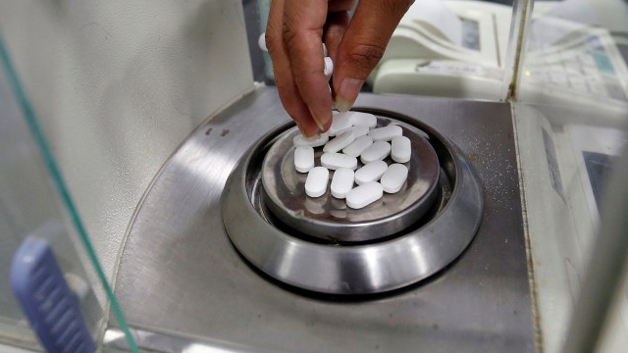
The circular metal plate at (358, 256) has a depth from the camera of 31 centimeters.
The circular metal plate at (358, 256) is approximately 12 centimeters in width.
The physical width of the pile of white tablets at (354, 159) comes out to 6 centimeters.
